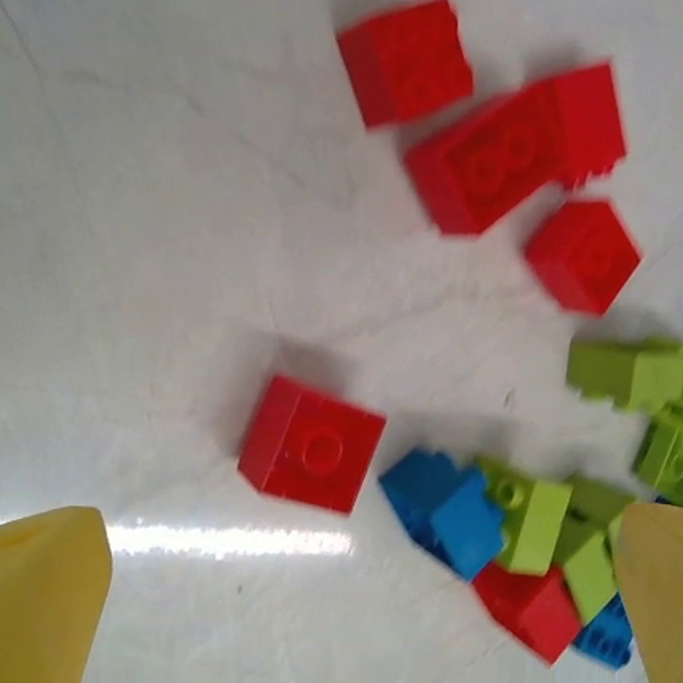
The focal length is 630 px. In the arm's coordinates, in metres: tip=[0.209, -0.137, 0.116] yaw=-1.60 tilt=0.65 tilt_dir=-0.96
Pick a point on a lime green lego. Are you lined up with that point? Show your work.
Lime green lego: at (533, 503)
Spot straight below the gripper: (175, 399)
Gap right in the picture ≈ 0.110 m
Gap up in the picture ≈ -0.045 m
Picture right, in the arm's axes = (cos(yaw), sin(yaw)) = (cos(-1.60), sin(-1.60)) = (-0.029, -1.000)
Picture up, in the arm's axes = (-sin(yaw), cos(yaw)) = (1.000, -0.029)
Move = gap right × picture right + gap up × picture up = 0.110 × (-0.029, -1.000) + (-0.045) × (1.000, -0.029) = (-0.048, -0.109) m
New position = tip + move = (0.209, -0.137) + (-0.048, -0.109) = (0.161, -0.246) m
Length of the move = √((-0.048)² + (-0.109)²) = 0.119 m
Lined up (within 0.02 m)? 0.119 ≥ 0.02, so no
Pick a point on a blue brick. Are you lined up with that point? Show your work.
Blue brick: at (441, 506)
Spot straight below the gripper: (175, 399)
Gap right in the picture ≈ 0.073 m
Gap up in the picture ≈ -0.038 m
Picture right, in the arm's axes = (cos(yaw), sin(yaw)) = (cos(-1.60), sin(-1.60)) = (-0.029, -1.000)
Picture up, in the arm's axes = (-sin(yaw), cos(yaw)) = (1.000, -0.029)
Move = gap right × picture right + gap up × picture up = 0.073 × (-0.029, -1.000) + (-0.038) × (1.000, -0.029) = (-0.040, -0.072) m
New position = tip + move = (0.209, -0.137) + (-0.040, -0.072) = (0.169, -0.209) m
Length of the move = √((-0.040)² + (-0.072)²) = 0.082 m
Lined up (within 0.02 m)? 0.082 ≥ 0.02, so no
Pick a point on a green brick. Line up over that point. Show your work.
Green brick: at (583, 559)
Spot straight below the gripper: (175, 399)
Gap right in the picture ≈ 0.137 m
Gap up in the picture ≈ -0.072 m
Picture right, in the arm's axes = (cos(yaw), sin(yaw)) = (cos(-1.60), sin(-1.60)) = (-0.029, -1.000)
Picture up, in the arm's axes = (-sin(yaw), cos(yaw)) = (1.000, -0.029)
Move = gap right × picture right + gap up × picture up = 0.137 × (-0.029, -1.000) + (-0.072) × (1.000, -0.029) = (-0.076, -0.135) m
New position = tip + move = (0.209, -0.137) + (-0.076, -0.135) = (0.133, -0.272) m
Length of the move = √((-0.076)² + (-0.135)²) = 0.155 m
Lined up already (within 0.02 m)? 0.155 ≥ 0.02, so no
